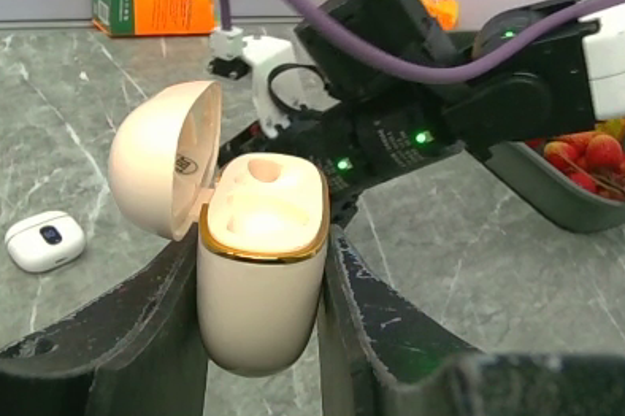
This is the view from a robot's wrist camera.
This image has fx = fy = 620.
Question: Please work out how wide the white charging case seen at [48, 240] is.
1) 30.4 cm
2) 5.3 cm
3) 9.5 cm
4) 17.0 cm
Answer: 2)

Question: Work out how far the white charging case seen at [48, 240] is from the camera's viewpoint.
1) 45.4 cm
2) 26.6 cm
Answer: 1)

